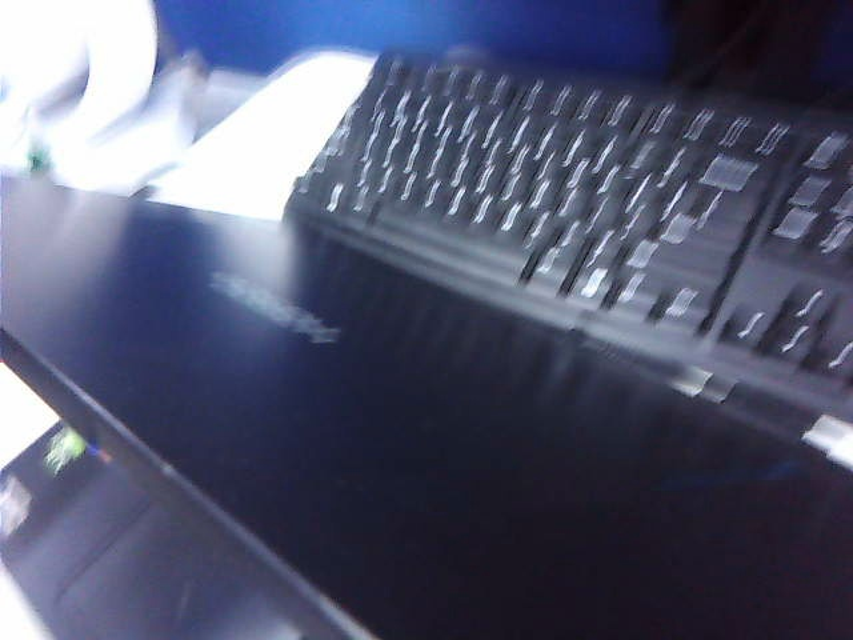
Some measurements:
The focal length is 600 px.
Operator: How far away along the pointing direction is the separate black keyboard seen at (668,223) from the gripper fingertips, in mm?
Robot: roughly 242 mm
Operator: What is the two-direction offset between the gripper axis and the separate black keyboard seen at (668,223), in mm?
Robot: 128 mm right, then 44 mm down
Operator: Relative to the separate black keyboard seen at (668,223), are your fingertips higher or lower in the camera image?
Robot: lower
